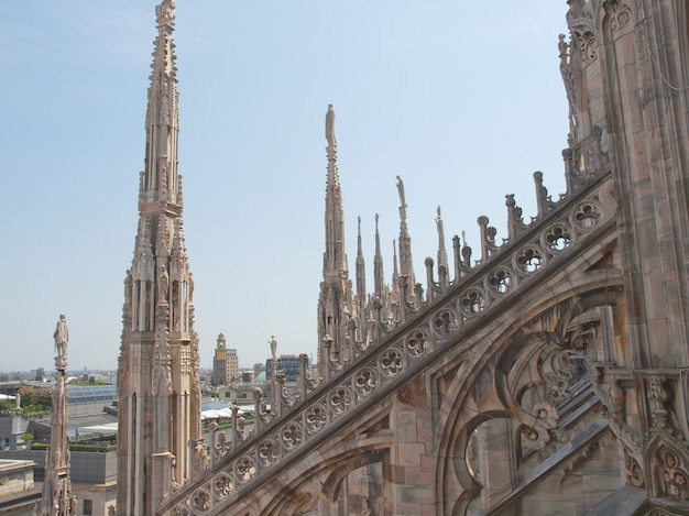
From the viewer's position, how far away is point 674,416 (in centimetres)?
481

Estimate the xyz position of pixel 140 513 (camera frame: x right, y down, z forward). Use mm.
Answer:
(-3058, 3825, 9133)

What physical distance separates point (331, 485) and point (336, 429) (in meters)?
0.83

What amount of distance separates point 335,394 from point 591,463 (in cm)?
411

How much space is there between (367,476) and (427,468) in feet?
17.4

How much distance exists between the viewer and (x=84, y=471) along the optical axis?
32.2 meters

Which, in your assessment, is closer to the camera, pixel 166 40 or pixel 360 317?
pixel 166 40

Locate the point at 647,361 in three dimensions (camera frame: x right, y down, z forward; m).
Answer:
(2.53, 0.86, 5.08)

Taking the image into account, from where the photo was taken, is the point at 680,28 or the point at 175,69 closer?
the point at 680,28

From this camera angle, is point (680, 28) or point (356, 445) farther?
point (356, 445)

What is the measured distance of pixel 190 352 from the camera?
32.5 feet

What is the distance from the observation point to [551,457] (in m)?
9.90

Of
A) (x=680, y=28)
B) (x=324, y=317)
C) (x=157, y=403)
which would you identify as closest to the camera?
(x=680, y=28)

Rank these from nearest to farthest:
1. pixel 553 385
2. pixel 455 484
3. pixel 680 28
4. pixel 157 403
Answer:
pixel 680 28, pixel 455 484, pixel 157 403, pixel 553 385

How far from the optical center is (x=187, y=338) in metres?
9.84

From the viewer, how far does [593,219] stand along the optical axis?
294 inches

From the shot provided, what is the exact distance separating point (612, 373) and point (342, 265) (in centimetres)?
1371

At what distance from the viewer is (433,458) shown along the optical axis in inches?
311

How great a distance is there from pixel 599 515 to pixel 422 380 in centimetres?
292

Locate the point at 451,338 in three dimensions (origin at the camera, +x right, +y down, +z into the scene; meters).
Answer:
(1.38, 1.03, 7.81)

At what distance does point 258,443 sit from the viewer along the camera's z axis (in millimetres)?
8656

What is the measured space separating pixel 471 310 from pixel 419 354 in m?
0.90

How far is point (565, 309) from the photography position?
7.30 m
